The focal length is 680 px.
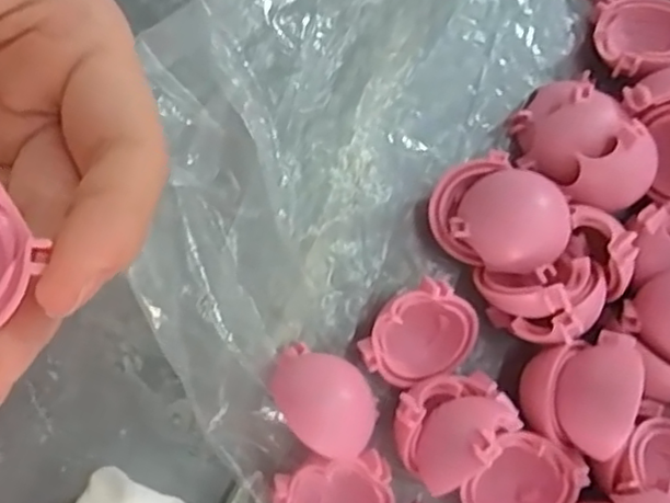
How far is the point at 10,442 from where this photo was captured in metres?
0.18

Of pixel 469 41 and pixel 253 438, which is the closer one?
pixel 253 438

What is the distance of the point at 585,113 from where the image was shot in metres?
0.20

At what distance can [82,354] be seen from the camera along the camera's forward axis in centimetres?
18.6

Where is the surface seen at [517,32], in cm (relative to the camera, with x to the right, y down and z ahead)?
(5.7, -7.0, 22.2)

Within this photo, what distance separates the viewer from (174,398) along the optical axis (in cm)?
19.0

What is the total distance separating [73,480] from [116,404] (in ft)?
0.08

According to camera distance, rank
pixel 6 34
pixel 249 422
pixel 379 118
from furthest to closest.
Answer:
pixel 379 118, pixel 249 422, pixel 6 34

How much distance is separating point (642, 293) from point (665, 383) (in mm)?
24

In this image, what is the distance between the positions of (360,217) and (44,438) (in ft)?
0.36

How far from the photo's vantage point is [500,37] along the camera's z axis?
0.22 metres

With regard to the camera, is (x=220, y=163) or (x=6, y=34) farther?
(x=220, y=163)

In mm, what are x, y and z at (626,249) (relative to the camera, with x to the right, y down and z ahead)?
(75, -1, 188)

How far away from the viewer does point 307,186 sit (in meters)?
0.20

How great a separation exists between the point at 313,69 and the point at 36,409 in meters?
0.13

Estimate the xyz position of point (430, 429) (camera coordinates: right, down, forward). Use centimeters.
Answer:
(2.4, 4.5, 18.1)

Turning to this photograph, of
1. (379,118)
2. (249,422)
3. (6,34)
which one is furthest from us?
(379,118)

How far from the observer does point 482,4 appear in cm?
22.0

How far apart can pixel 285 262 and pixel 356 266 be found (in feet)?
0.07

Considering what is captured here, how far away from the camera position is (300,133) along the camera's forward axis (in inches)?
7.98

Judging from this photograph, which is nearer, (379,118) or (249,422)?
(249,422)

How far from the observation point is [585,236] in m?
0.20

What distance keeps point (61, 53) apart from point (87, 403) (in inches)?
3.95
